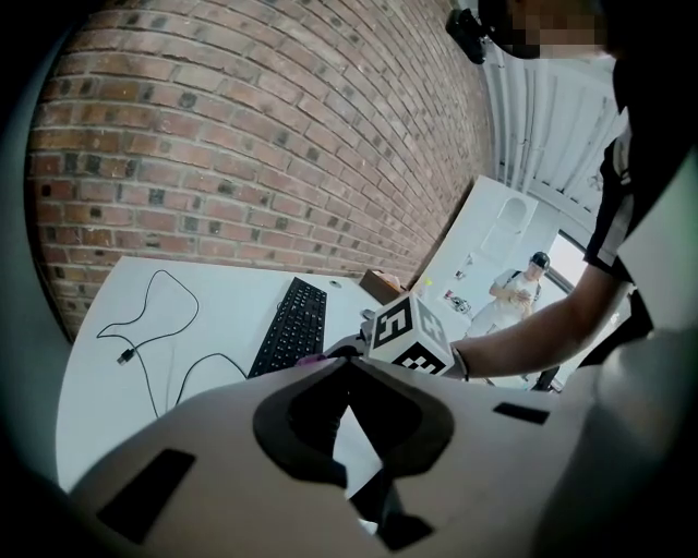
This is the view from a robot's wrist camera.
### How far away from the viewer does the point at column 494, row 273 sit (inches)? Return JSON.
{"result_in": 58.6}

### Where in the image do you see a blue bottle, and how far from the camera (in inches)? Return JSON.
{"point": null, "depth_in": null}

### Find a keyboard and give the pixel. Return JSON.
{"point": [286, 328]}

